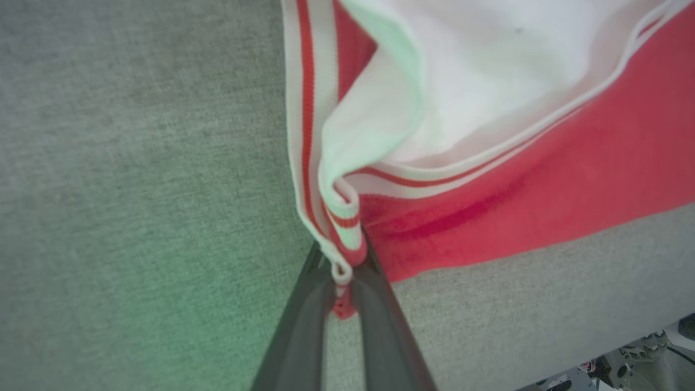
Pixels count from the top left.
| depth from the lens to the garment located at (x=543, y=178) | 9.2 cm. |
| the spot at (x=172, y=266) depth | 8.5 cm. |
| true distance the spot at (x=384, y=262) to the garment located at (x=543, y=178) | 6.3 cm. |
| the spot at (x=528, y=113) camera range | 8.3 cm. |
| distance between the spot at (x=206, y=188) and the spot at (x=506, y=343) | 14.6 cm. |
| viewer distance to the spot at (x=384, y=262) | 9.2 cm. |
